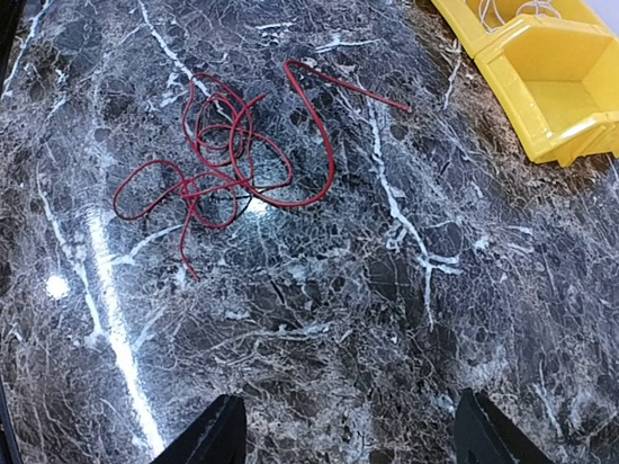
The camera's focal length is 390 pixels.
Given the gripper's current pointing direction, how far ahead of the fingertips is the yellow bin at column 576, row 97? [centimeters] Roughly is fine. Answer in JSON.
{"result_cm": 33}

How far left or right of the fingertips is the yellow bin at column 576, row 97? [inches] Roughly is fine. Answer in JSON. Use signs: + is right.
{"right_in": 10}

